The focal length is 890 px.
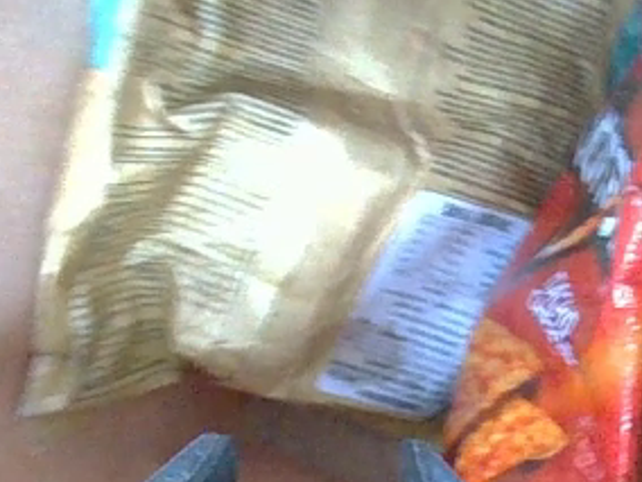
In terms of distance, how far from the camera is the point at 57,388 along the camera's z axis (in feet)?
0.981

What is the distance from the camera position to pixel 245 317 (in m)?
0.321

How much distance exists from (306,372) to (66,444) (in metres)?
0.092

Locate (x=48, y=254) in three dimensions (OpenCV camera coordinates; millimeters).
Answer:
(-85, 5, 281)

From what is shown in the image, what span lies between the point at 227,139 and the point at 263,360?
8.5cm

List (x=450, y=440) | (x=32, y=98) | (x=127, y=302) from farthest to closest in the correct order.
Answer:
(x=127, y=302)
(x=450, y=440)
(x=32, y=98)

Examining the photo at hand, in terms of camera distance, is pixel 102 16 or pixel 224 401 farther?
pixel 224 401

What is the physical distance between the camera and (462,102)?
32.2cm

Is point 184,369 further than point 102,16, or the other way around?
point 184,369

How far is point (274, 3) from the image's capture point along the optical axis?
295mm

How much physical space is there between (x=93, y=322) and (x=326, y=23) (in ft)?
0.418

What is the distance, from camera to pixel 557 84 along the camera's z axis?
0.334 meters

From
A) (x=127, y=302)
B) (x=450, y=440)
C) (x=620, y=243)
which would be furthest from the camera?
(x=127, y=302)

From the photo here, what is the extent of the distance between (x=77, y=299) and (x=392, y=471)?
6.36 inches

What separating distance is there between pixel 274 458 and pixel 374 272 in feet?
0.327

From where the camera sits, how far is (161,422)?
13.50 inches

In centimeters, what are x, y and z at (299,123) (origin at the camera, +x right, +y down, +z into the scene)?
(-0.7, -3.8, 29.8)

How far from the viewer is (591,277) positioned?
204 millimetres

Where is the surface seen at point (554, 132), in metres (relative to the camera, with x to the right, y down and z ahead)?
(0.087, -0.040, 0.335)

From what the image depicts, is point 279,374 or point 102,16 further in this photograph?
point 279,374

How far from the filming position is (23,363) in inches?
11.47

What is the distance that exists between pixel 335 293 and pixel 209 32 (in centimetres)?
10.0

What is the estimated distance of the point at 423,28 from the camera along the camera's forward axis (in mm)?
316
